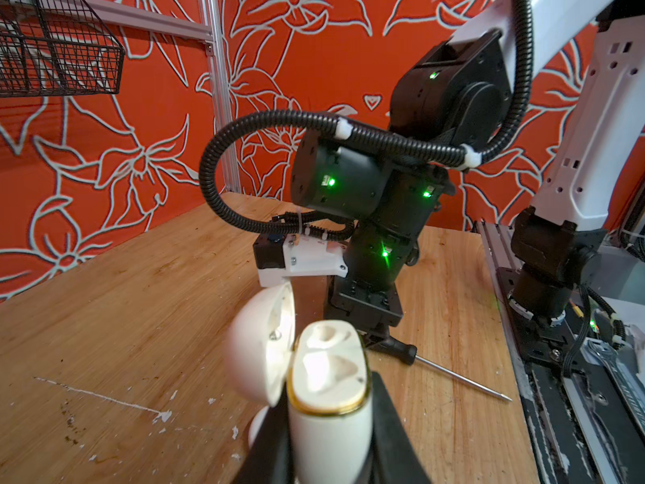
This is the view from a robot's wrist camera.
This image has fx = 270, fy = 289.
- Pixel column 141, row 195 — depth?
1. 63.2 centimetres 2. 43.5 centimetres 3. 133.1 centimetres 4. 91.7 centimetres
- 1. 63.2 centimetres
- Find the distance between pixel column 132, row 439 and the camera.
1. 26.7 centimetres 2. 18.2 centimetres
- 1. 26.7 centimetres
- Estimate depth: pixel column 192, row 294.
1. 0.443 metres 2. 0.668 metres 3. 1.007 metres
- 1. 0.443 metres
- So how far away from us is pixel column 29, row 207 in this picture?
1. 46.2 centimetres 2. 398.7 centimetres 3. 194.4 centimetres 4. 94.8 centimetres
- 1. 46.2 centimetres
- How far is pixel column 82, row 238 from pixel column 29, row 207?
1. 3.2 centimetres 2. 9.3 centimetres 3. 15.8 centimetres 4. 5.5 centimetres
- 2. 9.3 centimetres
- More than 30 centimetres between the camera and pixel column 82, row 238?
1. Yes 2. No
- 1. Yes
